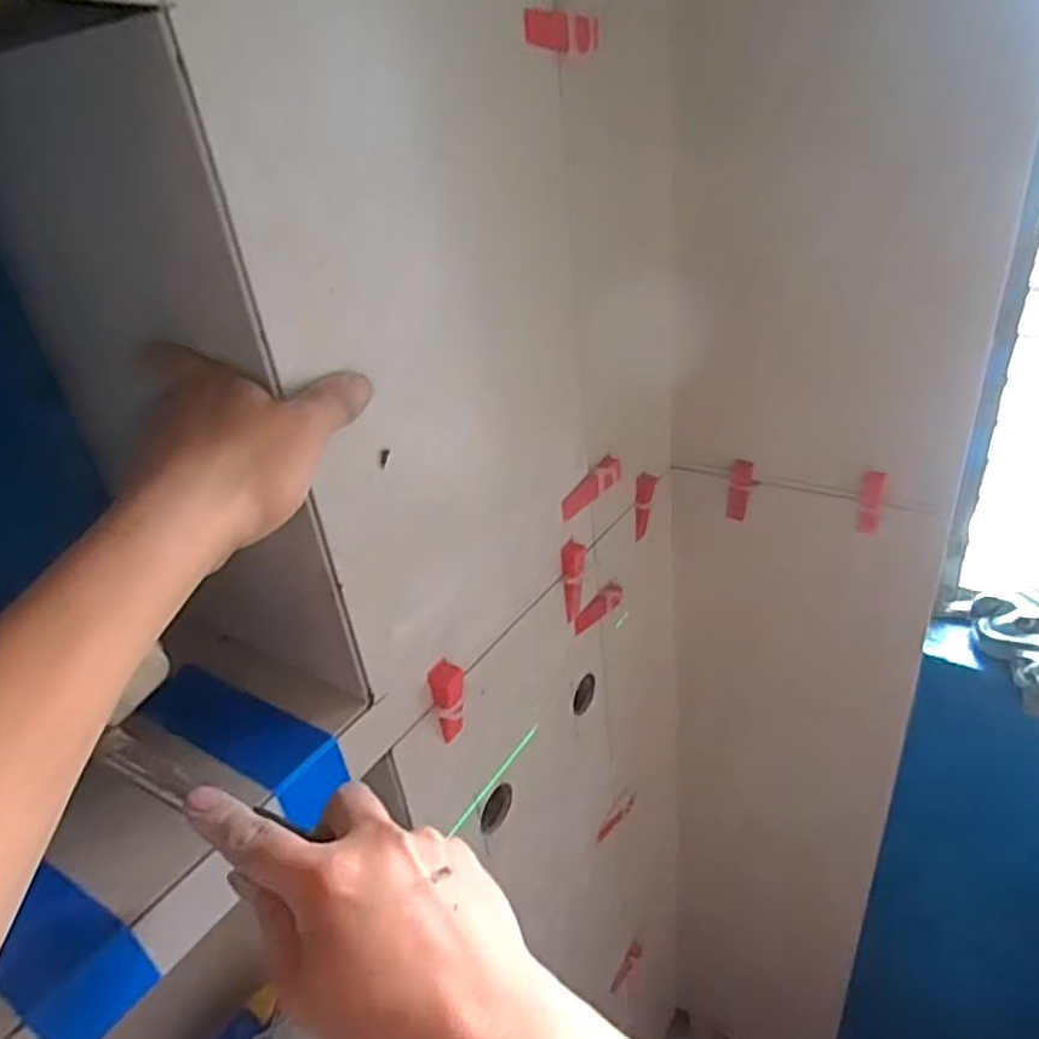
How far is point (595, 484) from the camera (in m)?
0.603
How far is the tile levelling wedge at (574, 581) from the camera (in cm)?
62.2
